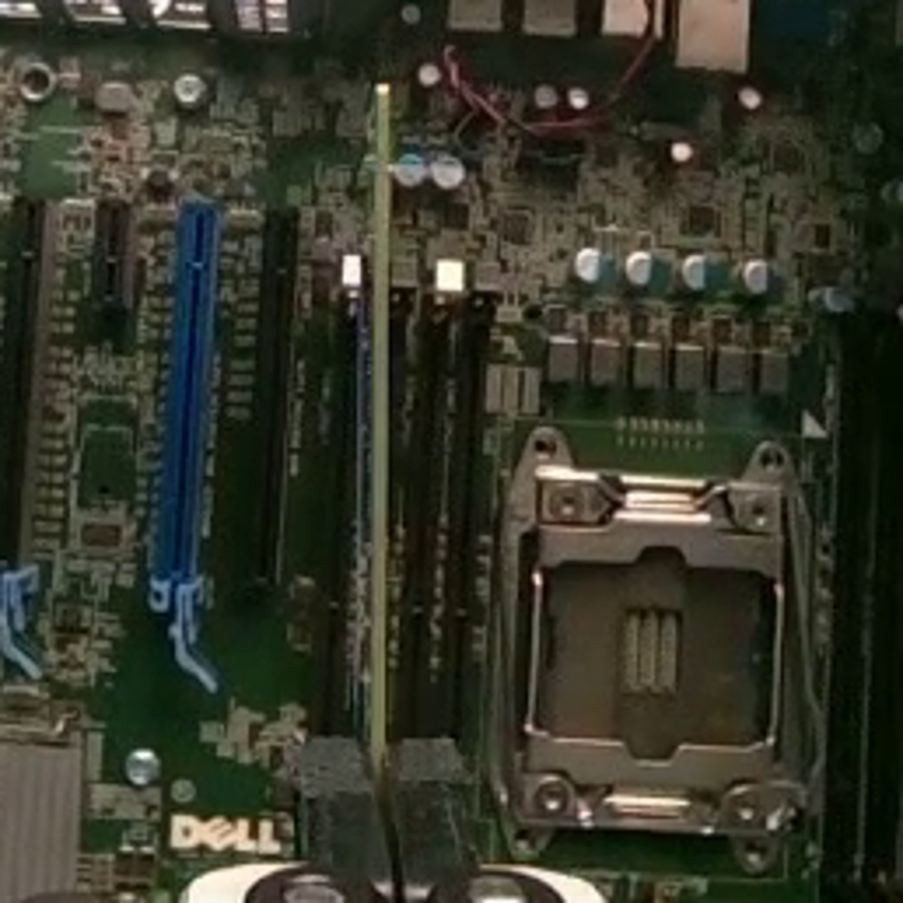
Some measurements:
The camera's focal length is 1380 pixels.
In camera terms, the target is the motherboard at [211, 411]: what left/right, up/down and forward/back move should the processor socket at [645, 635] make to get there? Use millimetres. A rough figure will do. Positive means right and down and forward. Format: JSON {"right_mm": -105, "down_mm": -54, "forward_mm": 6}
Is the processor socket wider than 170 mm in width? Format: JSON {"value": false}
